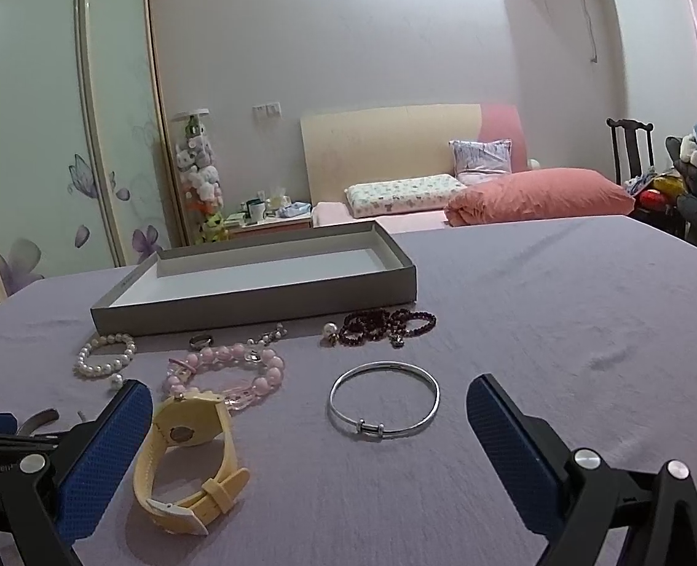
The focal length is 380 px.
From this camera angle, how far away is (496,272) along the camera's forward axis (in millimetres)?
398

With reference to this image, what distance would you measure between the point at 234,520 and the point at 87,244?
155.0cm

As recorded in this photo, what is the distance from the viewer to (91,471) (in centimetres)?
6.3

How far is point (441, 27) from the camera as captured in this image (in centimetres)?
203.6

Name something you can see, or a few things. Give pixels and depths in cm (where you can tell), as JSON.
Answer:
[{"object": "yellow watch", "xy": [189, 426], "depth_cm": 18.8}, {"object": "cloth-covered table", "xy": [557, 303], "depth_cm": 31.4}, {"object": "thin silver bangle", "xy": [370, 429]}]

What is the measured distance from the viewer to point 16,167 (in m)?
0.846

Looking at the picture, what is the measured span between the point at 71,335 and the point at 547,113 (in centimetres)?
291.2

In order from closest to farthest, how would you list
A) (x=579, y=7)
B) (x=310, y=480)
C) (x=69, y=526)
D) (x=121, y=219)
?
(x=69, y=526)
(x=310, y=480)
(x=121, y=219)
(x=579, y=7)

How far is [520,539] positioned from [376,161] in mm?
2296

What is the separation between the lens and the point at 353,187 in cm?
219.9

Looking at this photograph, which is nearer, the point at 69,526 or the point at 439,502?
the point at 69,526

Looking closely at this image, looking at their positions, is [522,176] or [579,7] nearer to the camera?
[522,176]

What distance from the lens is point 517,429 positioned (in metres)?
0.081

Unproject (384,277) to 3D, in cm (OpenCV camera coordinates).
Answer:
(3.2, -0.5, 33.8)

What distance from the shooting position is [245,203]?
90.62 inches

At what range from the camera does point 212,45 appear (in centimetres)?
195.4

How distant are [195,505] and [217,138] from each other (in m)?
2.394

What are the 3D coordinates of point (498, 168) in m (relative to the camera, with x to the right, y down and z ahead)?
(0.954, -0.709, 2.184)
